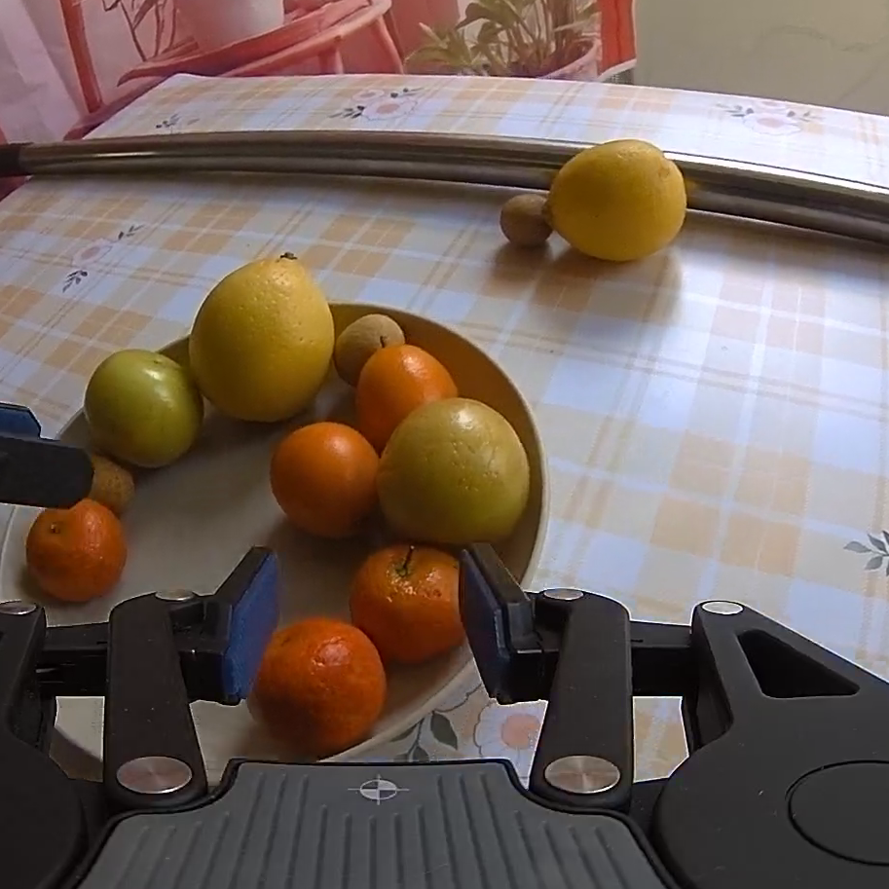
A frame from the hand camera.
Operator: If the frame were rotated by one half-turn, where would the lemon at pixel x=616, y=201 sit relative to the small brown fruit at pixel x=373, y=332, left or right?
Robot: Left.
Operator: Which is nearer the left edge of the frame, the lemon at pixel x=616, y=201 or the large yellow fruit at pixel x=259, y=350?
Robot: The large yellow fruit.
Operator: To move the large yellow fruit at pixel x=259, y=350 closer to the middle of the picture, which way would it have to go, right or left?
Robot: Right.
